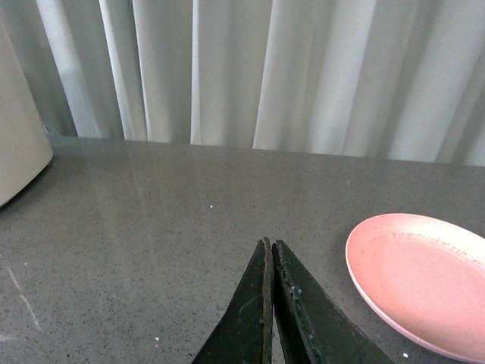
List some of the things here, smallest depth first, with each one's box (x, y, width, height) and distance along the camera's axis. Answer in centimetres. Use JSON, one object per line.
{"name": "pink plate", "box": [346, 214, 139, 150], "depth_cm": 39.5}
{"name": "beige cylindrical object", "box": [0, 17, 53, 189], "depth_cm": 56.3}
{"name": "white curtain", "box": [0, 0, 485, 165], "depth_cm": 60.7}

